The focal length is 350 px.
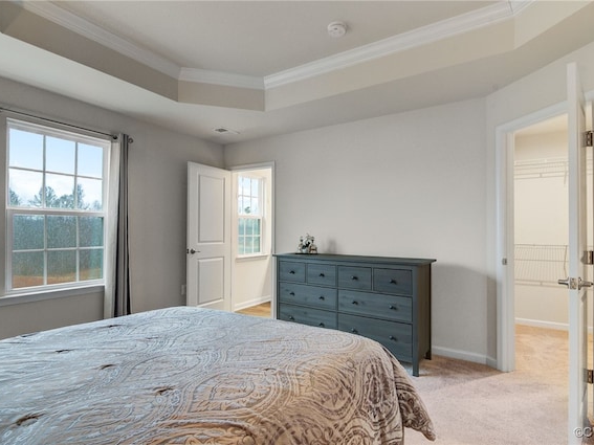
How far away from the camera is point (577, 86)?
179cm

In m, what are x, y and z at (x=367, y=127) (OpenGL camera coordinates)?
(0.77, 1.04, -3.75)

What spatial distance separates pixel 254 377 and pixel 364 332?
2.16m

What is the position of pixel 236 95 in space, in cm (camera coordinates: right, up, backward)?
(-59, 124, -339)

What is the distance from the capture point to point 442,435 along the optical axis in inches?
79.0

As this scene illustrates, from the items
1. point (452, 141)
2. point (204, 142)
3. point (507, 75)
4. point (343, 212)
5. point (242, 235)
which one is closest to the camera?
point (507, 75)

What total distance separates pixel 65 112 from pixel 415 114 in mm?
3314

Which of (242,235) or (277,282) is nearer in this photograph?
(277,282)

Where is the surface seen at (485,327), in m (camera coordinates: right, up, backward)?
(1.70, -0.94, -3.08)

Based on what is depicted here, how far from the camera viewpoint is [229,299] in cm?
475

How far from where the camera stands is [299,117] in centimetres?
368

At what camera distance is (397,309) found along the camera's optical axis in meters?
2.94

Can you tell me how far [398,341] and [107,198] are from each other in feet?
10.3

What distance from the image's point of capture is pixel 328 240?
4.02m

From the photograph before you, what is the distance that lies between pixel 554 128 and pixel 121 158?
4.94 m

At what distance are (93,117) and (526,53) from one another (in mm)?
3720

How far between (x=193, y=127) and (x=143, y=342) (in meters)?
3.07

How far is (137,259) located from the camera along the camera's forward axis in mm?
3835

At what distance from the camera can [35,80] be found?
2.83m

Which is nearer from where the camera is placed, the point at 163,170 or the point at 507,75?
the point at 507,75

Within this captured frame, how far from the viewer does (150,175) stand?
396 centimetres

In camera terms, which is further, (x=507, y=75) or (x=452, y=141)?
(x=452, y=141)

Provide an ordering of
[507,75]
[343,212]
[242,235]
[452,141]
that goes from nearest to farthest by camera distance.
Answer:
1. [507,75]
2. [452,141]
3. [343,212]
4. [242,235]
